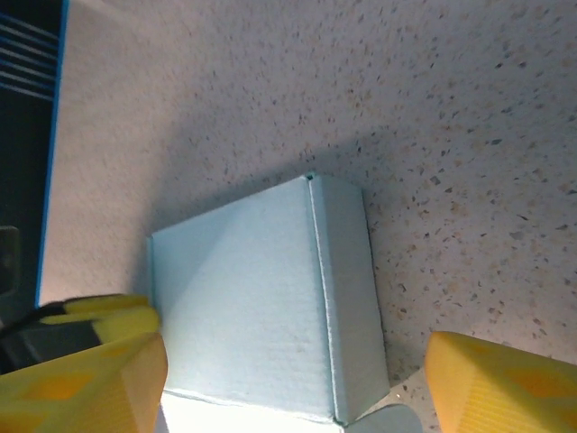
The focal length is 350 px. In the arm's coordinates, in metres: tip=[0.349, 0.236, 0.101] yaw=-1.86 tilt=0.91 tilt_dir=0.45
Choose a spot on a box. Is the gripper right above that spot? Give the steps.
Box: pixel (263, 292)
Where the gripper would land: (424, 318)
Gap right in the picture ≈ -0.057 m
Gap up in the picture ≈ 0.012 m
Picture right, in the arm's axes = (cos(yaw), sin(yaw)) = (cos(-1.86), sin(-1.86)) = (-0.285, -0.958)
Picture up, in the arm's axes = (-sin(yaw), cos(yaw)) = (0.958, -0.285)
Move = gap right * picture right + gap up * picture up = -0.057 * (-0.285, -0.958) + 0.012 * (0.958, -0.285) = (0.028, 0.051) m
Goal = tip + move = (0.349, 0.236) + (0.028, 0.051) = (0.377, 0.287) m
Distance to move = sqrt(0.028^2 + 0.051^2) = 0.058 m
Lined up (within 0.02 m)? 0.058 >= 0.02, so no
